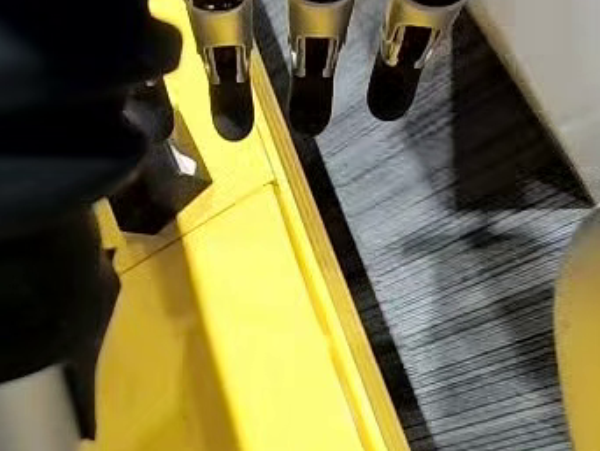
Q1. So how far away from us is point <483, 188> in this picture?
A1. 601 millimeters

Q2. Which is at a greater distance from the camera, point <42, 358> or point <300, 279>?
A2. Point <300, 279>

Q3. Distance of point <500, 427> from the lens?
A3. 557 millimeters

